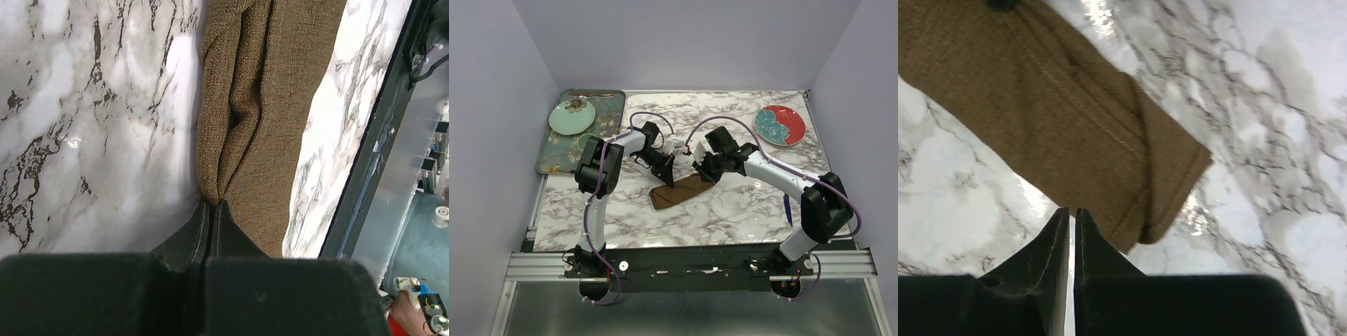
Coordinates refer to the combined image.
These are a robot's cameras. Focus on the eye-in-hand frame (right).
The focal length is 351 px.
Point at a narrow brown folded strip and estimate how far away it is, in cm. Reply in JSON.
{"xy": [1032, 106], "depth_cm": 20.4}
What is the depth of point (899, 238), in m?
0.241
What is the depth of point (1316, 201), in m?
0.228
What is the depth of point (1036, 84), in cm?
20.0
